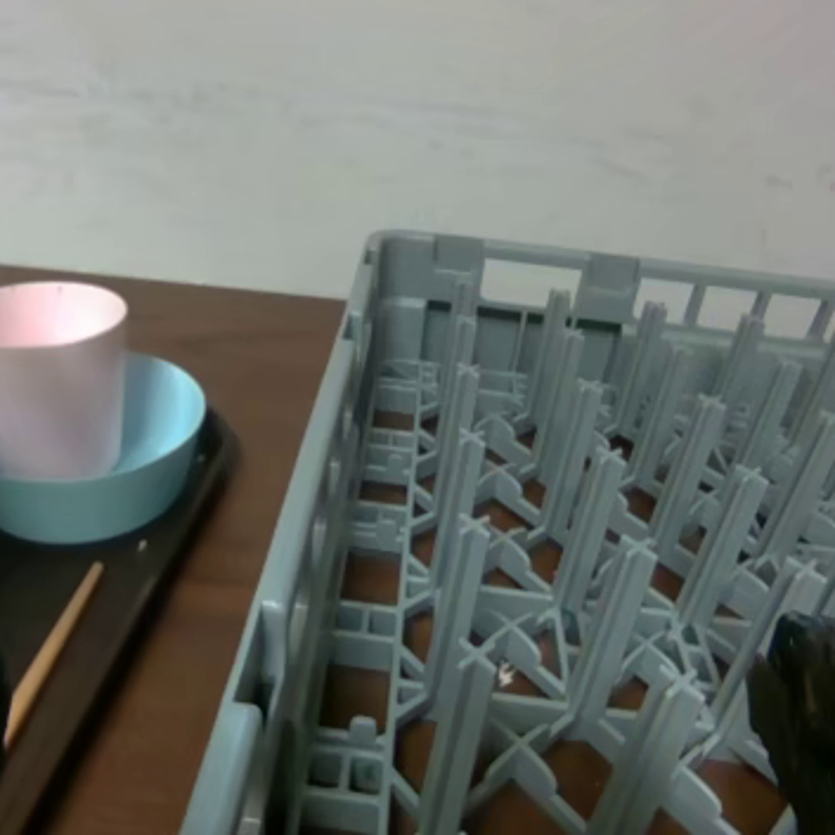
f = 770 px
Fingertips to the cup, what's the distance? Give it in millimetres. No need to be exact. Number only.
270

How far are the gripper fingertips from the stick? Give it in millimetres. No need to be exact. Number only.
228

